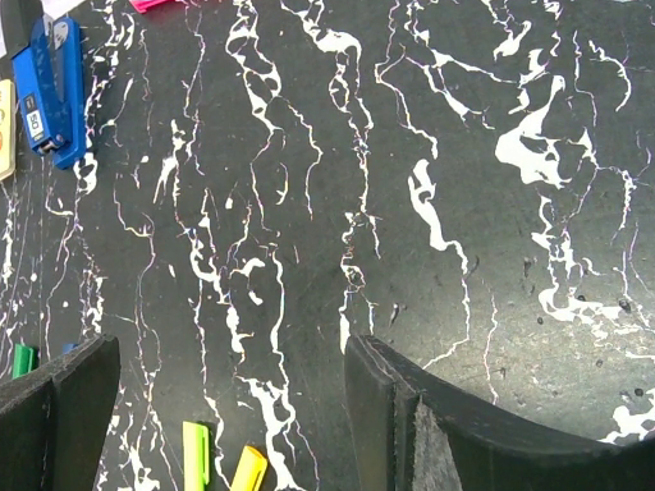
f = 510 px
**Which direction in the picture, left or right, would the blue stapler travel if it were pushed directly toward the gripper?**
right

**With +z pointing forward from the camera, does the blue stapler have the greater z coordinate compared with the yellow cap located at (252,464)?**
yes

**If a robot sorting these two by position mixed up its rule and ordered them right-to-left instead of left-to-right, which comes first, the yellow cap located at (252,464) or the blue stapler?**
the yellow cap

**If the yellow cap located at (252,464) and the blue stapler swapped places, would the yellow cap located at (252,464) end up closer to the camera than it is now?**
no

